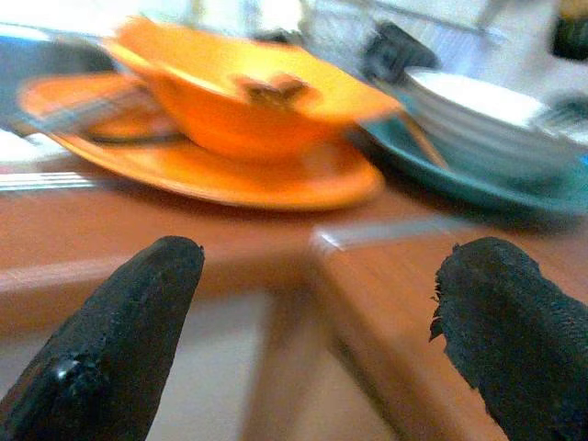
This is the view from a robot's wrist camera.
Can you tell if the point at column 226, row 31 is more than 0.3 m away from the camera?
yes
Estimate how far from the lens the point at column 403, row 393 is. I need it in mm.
roughly 151 mm
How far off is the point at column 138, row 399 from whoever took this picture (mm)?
roughly 68 mm
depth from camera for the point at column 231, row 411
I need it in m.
roughly 0.313 m
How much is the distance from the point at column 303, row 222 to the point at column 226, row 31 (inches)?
roughly 21.4 in
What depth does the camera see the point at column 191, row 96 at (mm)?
roughly 190 mm
